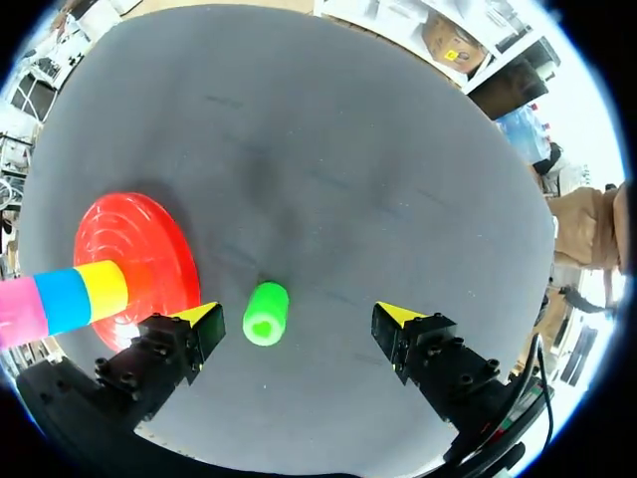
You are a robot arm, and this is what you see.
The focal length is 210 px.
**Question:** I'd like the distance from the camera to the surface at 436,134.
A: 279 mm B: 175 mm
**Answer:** B: 175 mm

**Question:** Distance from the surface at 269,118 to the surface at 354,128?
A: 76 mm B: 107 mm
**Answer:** A: 76 mm

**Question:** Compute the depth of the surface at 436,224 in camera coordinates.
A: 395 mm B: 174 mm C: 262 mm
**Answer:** B: 174 mm

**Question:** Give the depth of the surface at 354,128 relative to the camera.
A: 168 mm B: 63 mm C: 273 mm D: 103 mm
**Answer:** A: 168 mm

